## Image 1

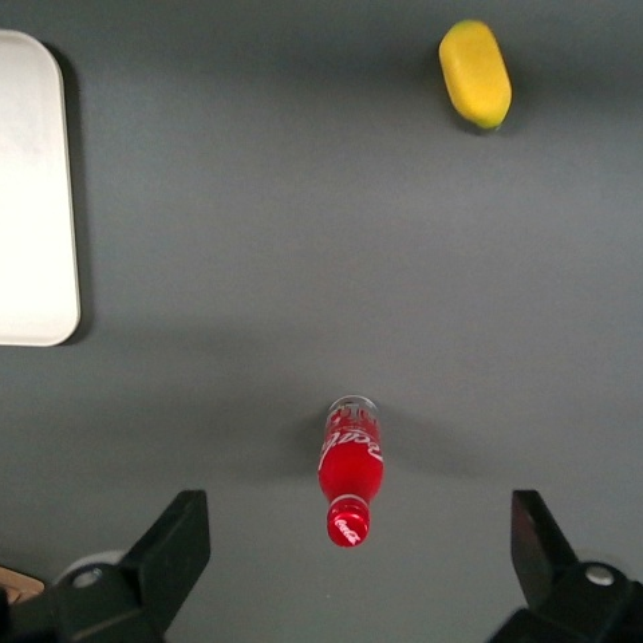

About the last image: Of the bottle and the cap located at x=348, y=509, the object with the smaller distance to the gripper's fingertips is the cap.
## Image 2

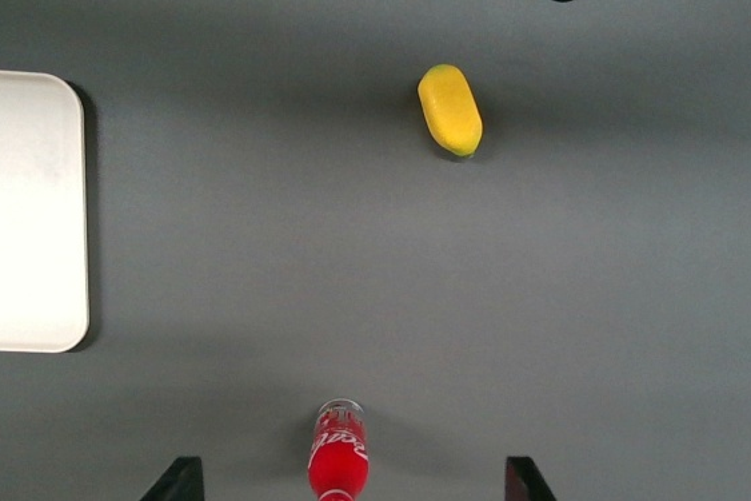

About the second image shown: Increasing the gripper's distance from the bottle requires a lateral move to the right.
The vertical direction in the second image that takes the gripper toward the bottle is down.
